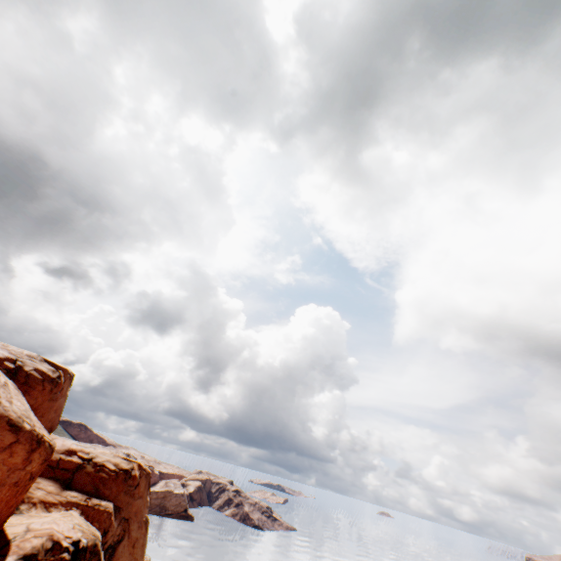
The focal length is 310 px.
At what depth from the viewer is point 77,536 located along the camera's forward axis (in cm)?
2563

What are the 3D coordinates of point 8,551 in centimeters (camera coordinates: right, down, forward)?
(-1928, 1933, 2196)

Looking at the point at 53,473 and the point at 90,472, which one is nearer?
the point at 53,473

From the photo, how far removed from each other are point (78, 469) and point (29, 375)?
16.0 meters

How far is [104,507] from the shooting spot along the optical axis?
122 ft

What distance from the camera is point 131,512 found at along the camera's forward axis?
4287cm

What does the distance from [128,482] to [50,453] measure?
1992 centimetres

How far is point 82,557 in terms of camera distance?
81.4 ft

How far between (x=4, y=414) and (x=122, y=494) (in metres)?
24.1

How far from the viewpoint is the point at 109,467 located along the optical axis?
42.4 metres

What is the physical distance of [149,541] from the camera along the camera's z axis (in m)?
75.2

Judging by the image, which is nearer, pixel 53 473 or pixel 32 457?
pixel 32 457

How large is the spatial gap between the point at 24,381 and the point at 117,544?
25246mm

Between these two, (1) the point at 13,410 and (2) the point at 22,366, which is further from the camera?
(2) the point at 22,366

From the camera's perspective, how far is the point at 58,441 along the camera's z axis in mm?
40898

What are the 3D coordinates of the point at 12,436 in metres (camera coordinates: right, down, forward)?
(-21.41, 12.57, 24.98)

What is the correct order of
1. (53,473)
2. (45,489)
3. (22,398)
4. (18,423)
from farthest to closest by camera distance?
(53,473) > (45,489) > (22,398) > (18,423)

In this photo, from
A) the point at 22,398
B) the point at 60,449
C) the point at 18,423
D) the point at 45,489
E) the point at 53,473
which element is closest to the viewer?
the point at 18,423

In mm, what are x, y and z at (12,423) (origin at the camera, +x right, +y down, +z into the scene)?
(-21599, 11651, 25225)

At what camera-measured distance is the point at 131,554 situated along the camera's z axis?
4078cm

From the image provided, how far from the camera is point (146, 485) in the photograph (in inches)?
1866

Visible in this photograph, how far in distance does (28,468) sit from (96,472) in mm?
18039

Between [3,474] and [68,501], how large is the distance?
51.2ft
